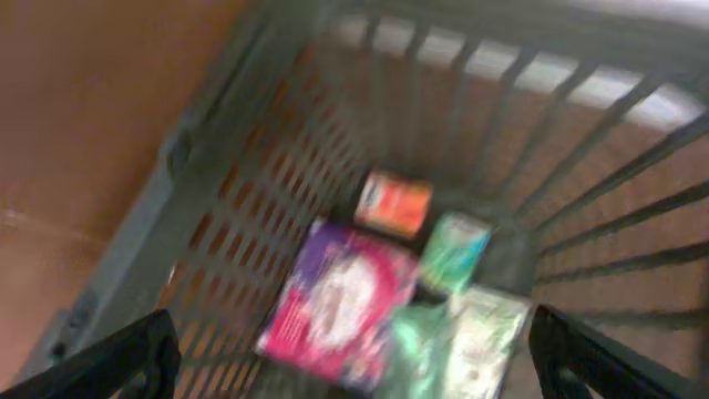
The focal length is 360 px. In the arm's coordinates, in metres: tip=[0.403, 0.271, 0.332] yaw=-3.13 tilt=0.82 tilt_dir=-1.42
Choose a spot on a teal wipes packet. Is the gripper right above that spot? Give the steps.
Teal wipes packet: pixel (461, 233)
Spot straight below the gripper: (395, 332)
Offset right in the picture ≈ 0.072 m
Offset up in the picture ≈ 0.100 m
Picture right, in the arm's axes = (cos(yaw), sin(yaw)) = (cos(-3.13), sin(-3.13)) = (-1.000, -0.012)
Picture up, in the arm's axes = (-sin(yaw), cos(yaw)) = (0.012, -1.000)
Move = offset right × picture right + offset up × picture up = 0.072 × (-1.000, -0.012) + 0.100 × (0.012, -1.000) = (-0.071, -0.101) m
New position = tip + move = (0.403, 0.271) + (-0.071, -0.101) = (0.332, 0.170) m
Length of the move = √((-0.071)² + (-0.101)²) = 0.123 m
Lined up (within 0.02 m)? 0.123 ≥ 0.02, so no
